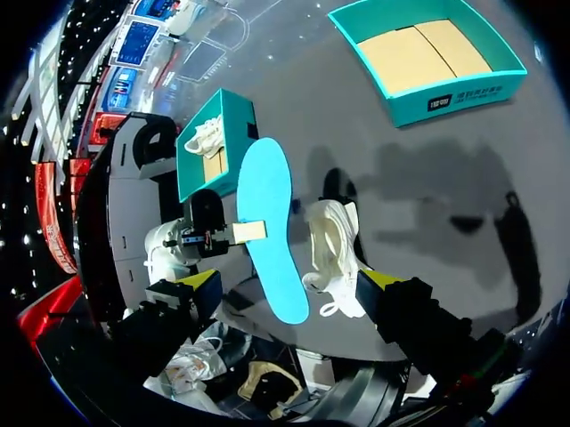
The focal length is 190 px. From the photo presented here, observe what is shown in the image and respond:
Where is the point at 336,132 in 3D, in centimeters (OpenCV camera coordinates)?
(11.7, -18.0, 43.5)

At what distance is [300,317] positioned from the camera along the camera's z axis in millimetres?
218

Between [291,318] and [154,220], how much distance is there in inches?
103.70

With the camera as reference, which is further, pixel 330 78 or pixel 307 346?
pixel 307 346

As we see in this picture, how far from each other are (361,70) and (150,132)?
2949 mm

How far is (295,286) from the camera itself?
0.217 meters

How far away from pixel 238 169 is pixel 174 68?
540.2 centimetres

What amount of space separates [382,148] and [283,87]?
1.204 ft

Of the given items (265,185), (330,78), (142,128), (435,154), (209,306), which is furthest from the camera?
(142,128)

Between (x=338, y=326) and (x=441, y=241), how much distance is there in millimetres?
357

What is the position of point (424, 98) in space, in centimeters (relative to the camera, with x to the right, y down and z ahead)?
(22.8, -17.9, 21.9)

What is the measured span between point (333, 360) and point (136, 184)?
2.815 metres

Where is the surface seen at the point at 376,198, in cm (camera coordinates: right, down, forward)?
(19.4, -1.3, 38.8)

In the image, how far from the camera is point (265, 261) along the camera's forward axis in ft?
0.772

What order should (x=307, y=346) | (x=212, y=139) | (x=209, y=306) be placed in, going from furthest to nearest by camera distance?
1. (x=212, y=139)
2. (x=307, y=346)
3. (x=209, y=306)

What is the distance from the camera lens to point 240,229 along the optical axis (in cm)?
23.0

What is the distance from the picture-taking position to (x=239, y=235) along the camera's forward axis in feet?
0.751

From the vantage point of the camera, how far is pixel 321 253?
0.398 meters

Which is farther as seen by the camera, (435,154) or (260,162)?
(435,154)

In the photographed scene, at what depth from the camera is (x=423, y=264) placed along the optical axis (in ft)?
1.054

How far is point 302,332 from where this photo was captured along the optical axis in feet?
1.705

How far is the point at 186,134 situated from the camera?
678mm

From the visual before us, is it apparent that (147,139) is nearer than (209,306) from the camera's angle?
No
